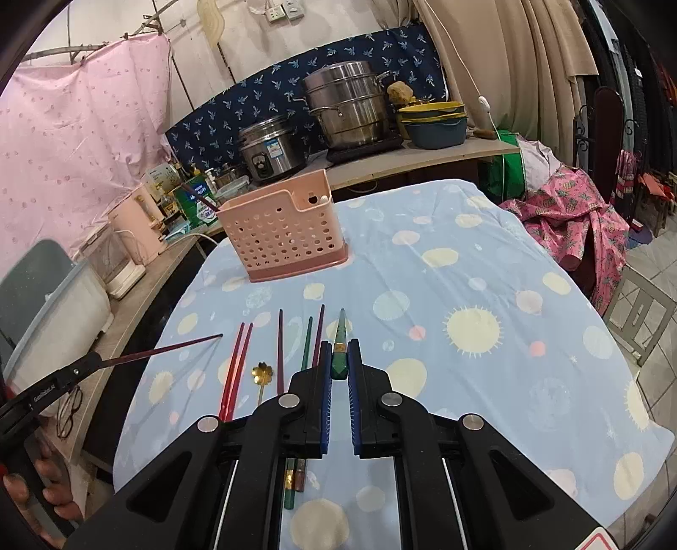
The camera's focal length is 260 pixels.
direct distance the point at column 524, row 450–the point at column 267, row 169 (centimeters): 108
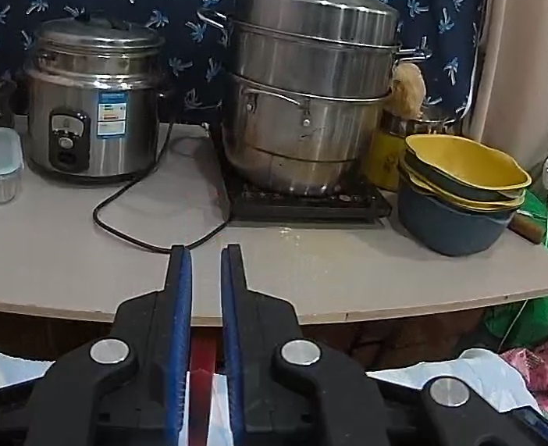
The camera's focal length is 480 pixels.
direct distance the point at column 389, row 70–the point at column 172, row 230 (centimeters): 43
